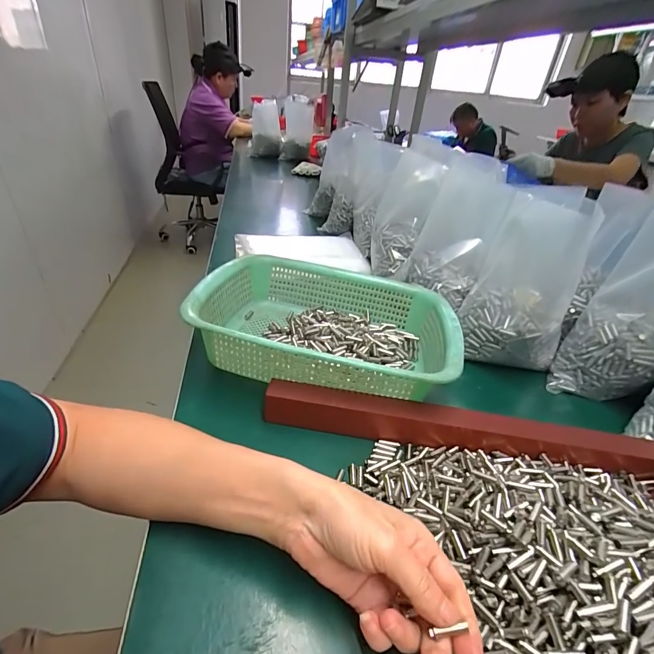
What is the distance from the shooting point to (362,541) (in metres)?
0.208

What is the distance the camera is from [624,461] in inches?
13.59

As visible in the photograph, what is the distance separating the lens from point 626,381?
16.88 inches

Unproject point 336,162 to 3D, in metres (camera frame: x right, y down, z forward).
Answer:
(0.022, -0.409, 0.902)

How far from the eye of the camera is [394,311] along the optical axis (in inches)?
20.75

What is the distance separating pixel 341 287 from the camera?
0.531 meters

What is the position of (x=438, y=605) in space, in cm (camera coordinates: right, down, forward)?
(6.1, 15.1, 19.7)

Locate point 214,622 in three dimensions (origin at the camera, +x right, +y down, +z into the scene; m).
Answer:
(-0.070, 0.185, 0.228)

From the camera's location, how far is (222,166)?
2327mm

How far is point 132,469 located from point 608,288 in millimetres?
551

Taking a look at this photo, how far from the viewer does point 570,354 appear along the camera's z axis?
0.470 m

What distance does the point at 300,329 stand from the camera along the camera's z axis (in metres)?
0.470

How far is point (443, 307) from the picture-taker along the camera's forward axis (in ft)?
1.541

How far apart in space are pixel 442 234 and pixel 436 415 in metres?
0.317

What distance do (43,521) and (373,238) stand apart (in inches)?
25.26

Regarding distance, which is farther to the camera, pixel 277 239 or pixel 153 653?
pixel 277 239

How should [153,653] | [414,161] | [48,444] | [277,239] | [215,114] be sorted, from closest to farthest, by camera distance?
[153,653] → [48,444] → [414,161] → [277,239] → [215,114]

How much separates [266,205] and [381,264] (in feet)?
2.751

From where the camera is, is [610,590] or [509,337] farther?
[509,337]

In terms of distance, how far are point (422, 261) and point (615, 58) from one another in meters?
1.081

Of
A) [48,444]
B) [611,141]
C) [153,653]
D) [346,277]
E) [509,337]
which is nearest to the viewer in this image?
[153,653]

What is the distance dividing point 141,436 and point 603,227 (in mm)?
598

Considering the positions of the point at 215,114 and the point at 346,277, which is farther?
the point at 215,114
